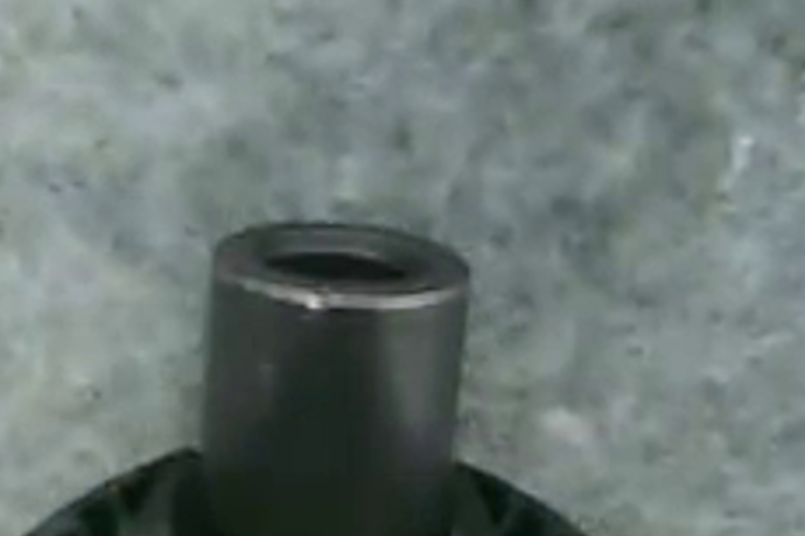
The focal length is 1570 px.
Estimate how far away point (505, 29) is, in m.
0.13
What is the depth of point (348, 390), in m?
0.11
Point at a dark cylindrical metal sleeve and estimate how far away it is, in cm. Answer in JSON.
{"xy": [334, 320], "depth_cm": 10.9}
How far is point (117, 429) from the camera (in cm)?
13.2
